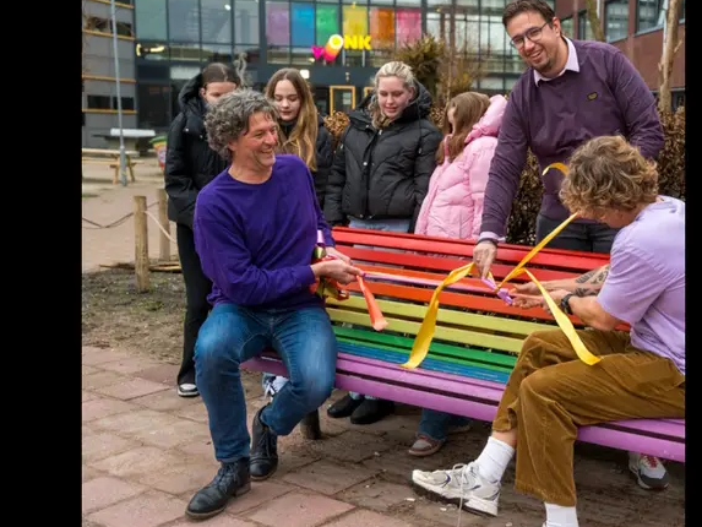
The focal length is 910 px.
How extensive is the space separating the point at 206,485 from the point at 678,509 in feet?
6.61

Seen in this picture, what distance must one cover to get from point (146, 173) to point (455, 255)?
2559 cm

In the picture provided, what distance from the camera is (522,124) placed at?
14.2 feet

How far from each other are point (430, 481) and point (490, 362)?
62 centimetres

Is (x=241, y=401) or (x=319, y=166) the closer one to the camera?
(x=241, y=401)

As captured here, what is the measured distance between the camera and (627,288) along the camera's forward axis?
314 centimetres

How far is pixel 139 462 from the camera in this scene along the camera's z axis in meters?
4.42

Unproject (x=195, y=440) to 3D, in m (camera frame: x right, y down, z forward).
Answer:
(-0.80, 0.91, 4.73)

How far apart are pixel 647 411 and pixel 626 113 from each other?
4.92 feet

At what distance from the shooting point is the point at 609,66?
4.07m

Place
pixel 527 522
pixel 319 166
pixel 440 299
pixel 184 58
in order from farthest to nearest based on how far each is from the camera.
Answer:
1. pixel 184 58
2. pixel 319 166
3. pixel 440 299
4. pixel 527 522

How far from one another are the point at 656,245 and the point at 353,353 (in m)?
1.63

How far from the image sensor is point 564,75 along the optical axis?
4.14 metres

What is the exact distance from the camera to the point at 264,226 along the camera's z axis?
4.12m

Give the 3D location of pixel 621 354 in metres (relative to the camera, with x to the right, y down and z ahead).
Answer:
(0.98, 0.33, 3.27)

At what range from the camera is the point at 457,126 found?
5149 mm

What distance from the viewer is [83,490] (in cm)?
406

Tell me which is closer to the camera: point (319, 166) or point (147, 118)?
point (319, 166)

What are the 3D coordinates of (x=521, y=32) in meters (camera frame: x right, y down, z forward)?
(0.76, -1.03, 4.06)

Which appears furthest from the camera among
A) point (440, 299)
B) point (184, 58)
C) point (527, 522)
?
point (184, 58)

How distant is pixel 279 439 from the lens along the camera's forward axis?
4739mm

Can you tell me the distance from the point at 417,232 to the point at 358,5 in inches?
1552

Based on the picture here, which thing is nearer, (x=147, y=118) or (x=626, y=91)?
(x=626, y=91)
